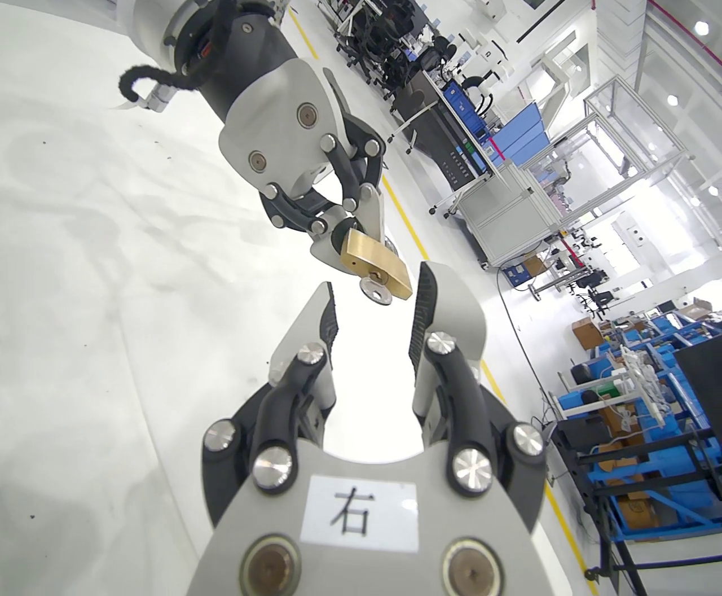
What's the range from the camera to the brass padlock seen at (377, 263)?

Approximately 15cm.

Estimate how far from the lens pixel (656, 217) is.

436cm.

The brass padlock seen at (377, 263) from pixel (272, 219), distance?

That's roughly 8cm.

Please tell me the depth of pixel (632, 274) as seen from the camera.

476cm from the camera.

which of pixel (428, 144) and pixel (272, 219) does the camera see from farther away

Pixel (428, 144), I'd say.

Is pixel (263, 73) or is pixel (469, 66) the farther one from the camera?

I think pixel (469, 66).

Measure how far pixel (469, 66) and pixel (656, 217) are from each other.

It comes to 422cm.

